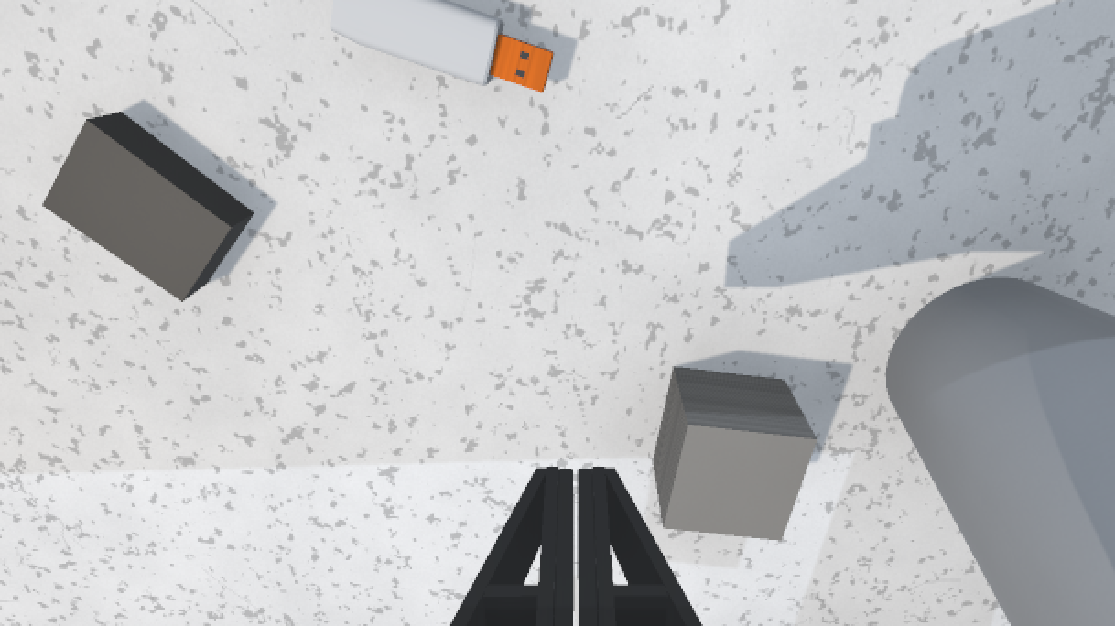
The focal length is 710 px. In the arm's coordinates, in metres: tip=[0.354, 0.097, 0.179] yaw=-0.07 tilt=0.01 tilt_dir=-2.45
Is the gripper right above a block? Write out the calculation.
Block: at (731, 454)
Where the gripper would land: (578, 315)
Error right in the picture: about 0.038 m
Error up in the picture: about -0.023 m
Picture right, in the arm's axes = (cos(yaw), sin(yaw)) = (cos(-0.07), sin(-0.07)) = (0.998, -0.070)
Picture up, in the arm's axes = (-sin(yaw), cos(yaw)) = (0.070, 0.998)
Move = error right * picture right + error up * picture up = 0.038 * (0.998, -0.070) + (-0.023) * (0.070, 0.998) = (0.036, -0.026) m
New position = tip + move = (0.354, 0.097) + (0.036, -0.026) = (0.390, 0.071) m
Length of the move = sqrt(0.036^2 + (-0.026)^2) = 0.044 m
Lined up (within 0.02 m)? 0.044 >= 0.02, so no
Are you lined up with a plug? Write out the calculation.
Plug: at (434, 33)
Where the gripper would land: (578, 315)
Error right in the picture: about -0.029 m
Error up in the picture: about 0.066 m
Picture right, in the arm's axes = (cos(yaw), sin(yaw)) = (cos(-0.07), sin(-0.07)) = (0.998, -0.070)
Picture up, in the arm's axes = (-sin(yaw), cos(yaw)) = (0.070, 0.998)
Move = error right * picture right + error up * picture up = -0.029 * (0.998, -0.070) + 0.066 * (0.070, 0.998) = (-0.024, 0.068) m
New position = tip + move = (0.354, 0.097) + (-0.024, 0.068) = (0.330, 0.165) m
Length of the move = sqrt((-0.024)^2 + 0.068^2) = 0.072 m
Lined up (within 0.02 m)? 0.072 >= 0.02, so no
